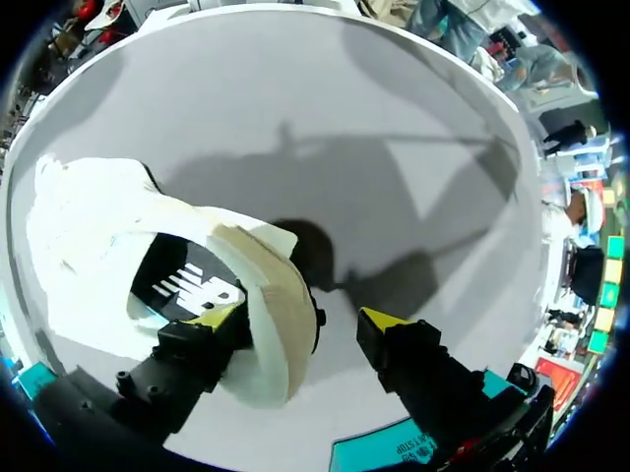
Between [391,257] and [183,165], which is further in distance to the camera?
[391,257]

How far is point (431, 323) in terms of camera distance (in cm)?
20.2

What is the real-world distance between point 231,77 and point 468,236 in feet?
1.055

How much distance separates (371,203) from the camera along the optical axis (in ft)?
0.588

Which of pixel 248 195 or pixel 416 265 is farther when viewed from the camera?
pixel 416 265

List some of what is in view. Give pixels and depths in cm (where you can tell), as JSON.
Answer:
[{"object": "dark matte table", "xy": [346, 118], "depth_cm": 17.1}, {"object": "insole", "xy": [182, 285], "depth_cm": 13.8}, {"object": "shoe", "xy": [98, 246]}]

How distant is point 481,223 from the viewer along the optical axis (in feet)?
0.699

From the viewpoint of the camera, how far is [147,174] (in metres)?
0.140

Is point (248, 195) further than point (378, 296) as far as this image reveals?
No

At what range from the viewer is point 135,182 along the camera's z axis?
0.452 feet

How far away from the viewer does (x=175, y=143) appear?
5.69 inches

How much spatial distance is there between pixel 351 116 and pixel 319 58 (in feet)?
0.272

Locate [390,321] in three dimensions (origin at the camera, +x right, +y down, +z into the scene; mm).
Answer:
(38, 40, 87)

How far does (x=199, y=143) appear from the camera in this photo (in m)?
0.149

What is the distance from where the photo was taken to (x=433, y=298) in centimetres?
20.0

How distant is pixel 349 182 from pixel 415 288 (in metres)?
0.129

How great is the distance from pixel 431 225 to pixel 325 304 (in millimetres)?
137

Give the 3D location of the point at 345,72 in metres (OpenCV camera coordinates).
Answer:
(0.039, -0.174, 0.169)
